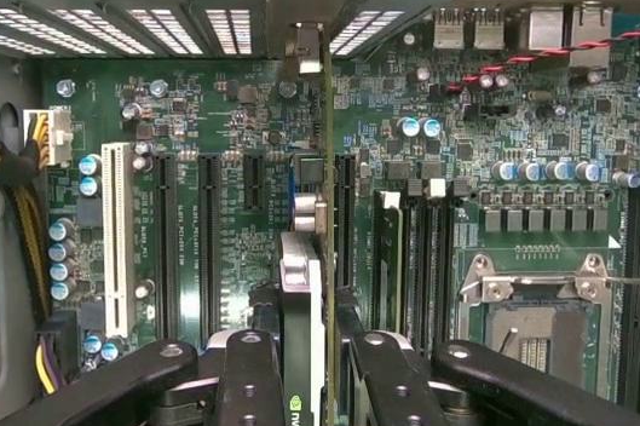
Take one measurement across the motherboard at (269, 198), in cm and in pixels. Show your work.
True size ≈ 27.3 cm
Endpoints: (47, 187), (627, 217)
Apparent size = √((627 - 47)² + (217 - 187)²) = 581 px
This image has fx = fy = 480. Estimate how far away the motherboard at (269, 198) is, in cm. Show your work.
Distance = focal length · true size / apparent size = 480 · 27.3 / 581 = 22.6 cm
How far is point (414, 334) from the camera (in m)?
0.224
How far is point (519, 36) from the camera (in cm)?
19.7
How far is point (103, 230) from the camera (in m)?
0.218
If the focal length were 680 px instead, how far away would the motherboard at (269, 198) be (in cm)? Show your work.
Distance = focal length · true size / apparent size = 680 · 27.3 / 581 = 32.0 cm
